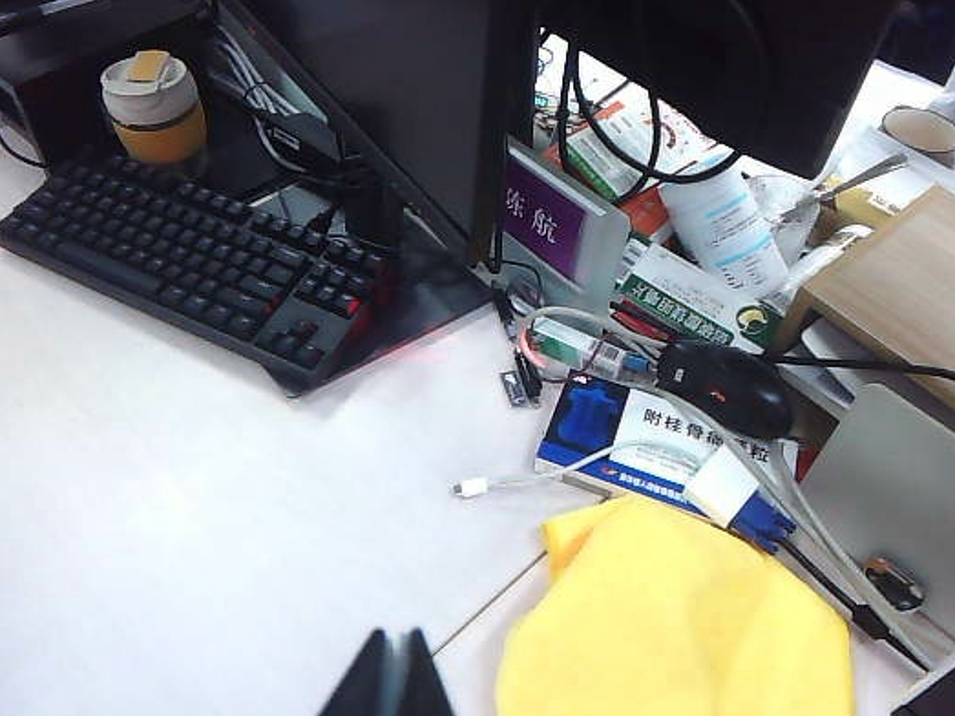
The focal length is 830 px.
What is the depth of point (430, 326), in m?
0.744
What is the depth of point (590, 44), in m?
0.718
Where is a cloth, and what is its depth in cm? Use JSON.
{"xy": [674, 643], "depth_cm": 52.7}
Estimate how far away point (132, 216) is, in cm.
76.6
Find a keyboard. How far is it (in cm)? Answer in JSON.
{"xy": [282, 293], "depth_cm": 71.1}
